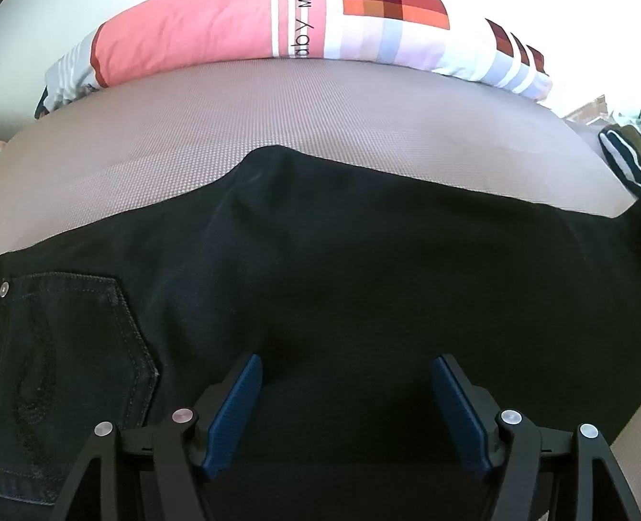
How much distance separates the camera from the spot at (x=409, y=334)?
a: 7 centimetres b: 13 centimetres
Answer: b
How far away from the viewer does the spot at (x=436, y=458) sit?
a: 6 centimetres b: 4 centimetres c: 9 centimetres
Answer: c
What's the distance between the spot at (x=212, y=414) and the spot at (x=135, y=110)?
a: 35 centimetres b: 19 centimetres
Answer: a
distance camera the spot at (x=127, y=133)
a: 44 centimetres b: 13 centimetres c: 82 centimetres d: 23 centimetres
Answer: d
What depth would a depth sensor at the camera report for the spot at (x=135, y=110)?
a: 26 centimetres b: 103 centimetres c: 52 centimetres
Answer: a
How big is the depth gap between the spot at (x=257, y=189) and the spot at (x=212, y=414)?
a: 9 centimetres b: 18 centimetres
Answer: a
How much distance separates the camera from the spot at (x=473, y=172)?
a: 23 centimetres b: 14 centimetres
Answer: a
